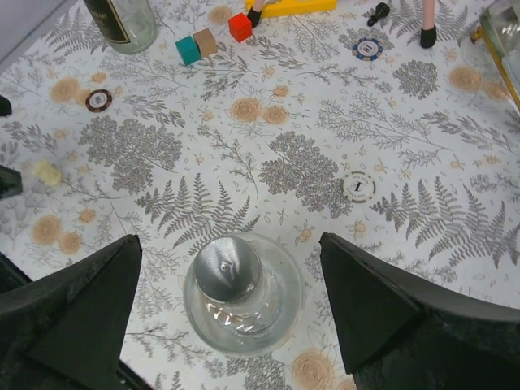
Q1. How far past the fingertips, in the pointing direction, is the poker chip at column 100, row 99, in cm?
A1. About 35.6 centimetres along the axis.

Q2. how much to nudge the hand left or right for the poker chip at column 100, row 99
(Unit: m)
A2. 0.191 metres left, more or less.

